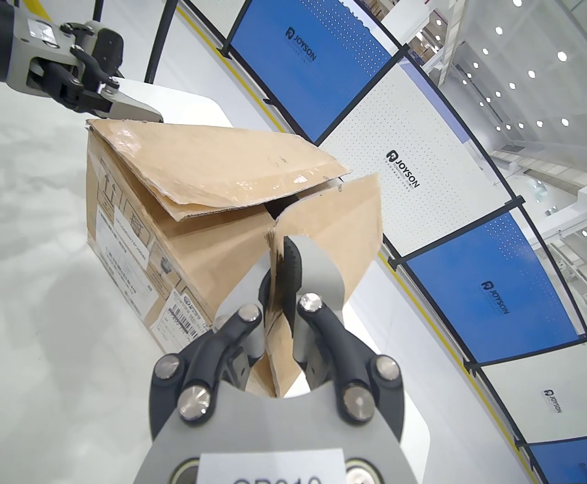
From the camera's viewpoint, is the surface at (378, 156) closer in than the surface at (140, 85)?
No
How much distance separates the camera from the surface at (354, 158)? Tell me briefly.
218 cm or so.
How far is the surface at (301, 26) from me, looking through this camera? Tell me briefly.
Roughly 183 cm from the viewpoint.
Where along the depth axis is the surface at (401, 296), counting from the camera? Tell me briefly.
Roughly 207 cm.
What is the depth value of the surface at (432, 176)? Tell me briefly.
Estimated at 187 cm.
How far does the surface at (520, 287) lie from the point of view of this shot? Tell me briefly.
Close to 177 cm.
The surface at (301, 26) is how far from the surface at (140, 85)? Tell me briefly.
approx 216 cm
